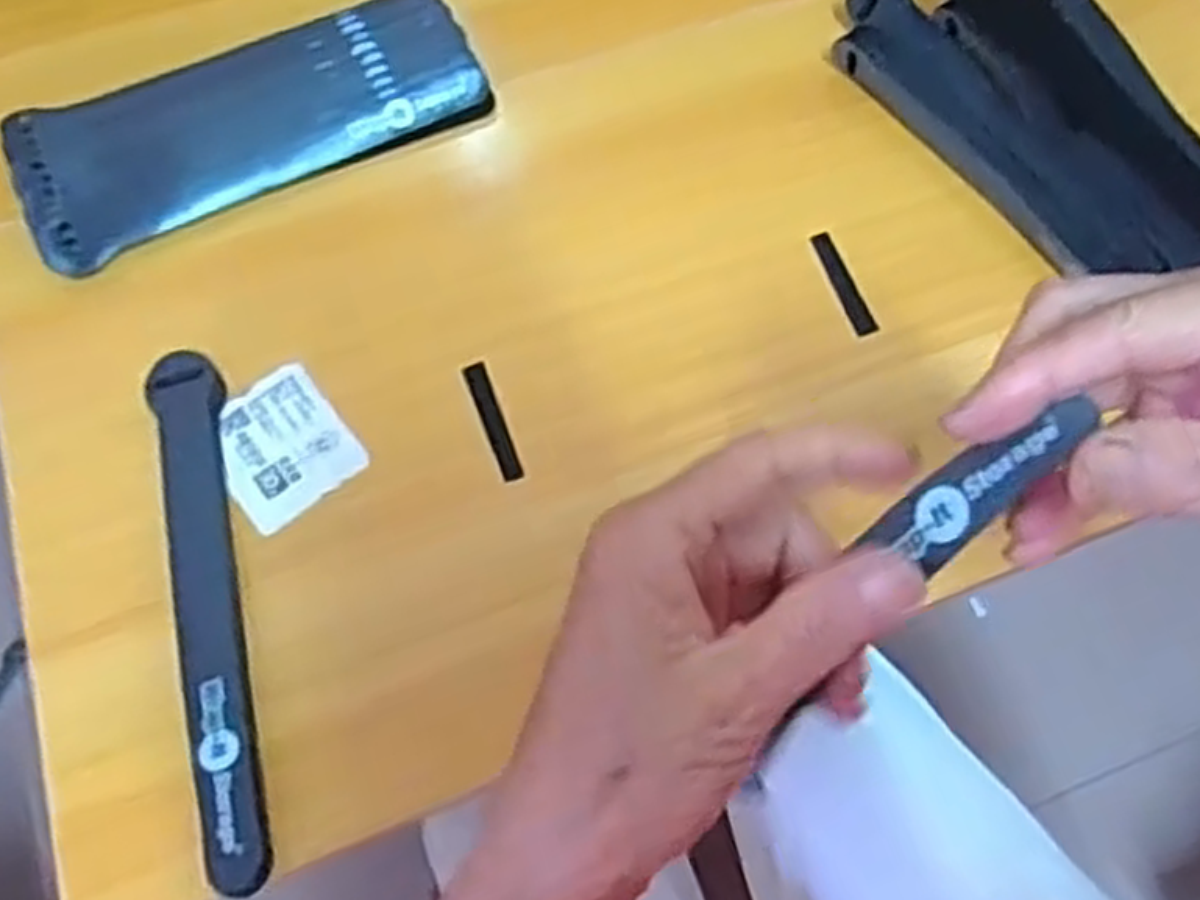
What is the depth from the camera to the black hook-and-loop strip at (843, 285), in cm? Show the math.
Edge pixels: (816, 233), (869, 335)
Real span across the view ≈ 5.1 cm
Span in pixels = √((869 - 816)² + (335 - 233)²) = 115 px
Focal length ≈ 1190 px
Distance = focal length · real span / span in pixels = 1190 · 5.1 / 115 = 52.8 cm
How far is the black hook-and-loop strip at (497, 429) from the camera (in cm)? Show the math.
Edge pixels: (471, 363), (515, 481)
Real span across the view ≈ 5.1 cm
Span in pixels = √((515 - 471)² + (481 - 363)²) = 126 px
Distance = focal length · real span / span in pixels = 1190 · 5.1 / 126 = 48.2 cm
